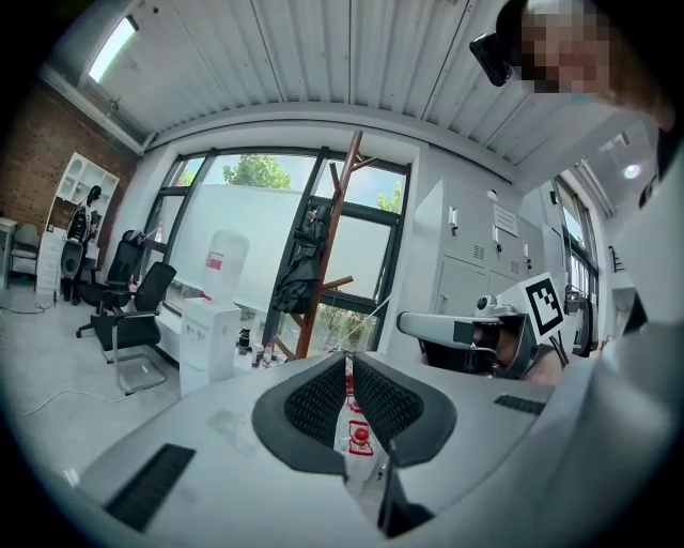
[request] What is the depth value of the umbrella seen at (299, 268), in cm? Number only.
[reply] 34.4
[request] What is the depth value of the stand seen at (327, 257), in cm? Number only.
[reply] 43.3
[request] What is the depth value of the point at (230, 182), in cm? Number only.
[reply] 154.8
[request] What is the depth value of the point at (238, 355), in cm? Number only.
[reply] 114.6
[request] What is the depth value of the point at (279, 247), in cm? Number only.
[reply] 143.0
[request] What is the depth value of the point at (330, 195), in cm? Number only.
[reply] 152.4
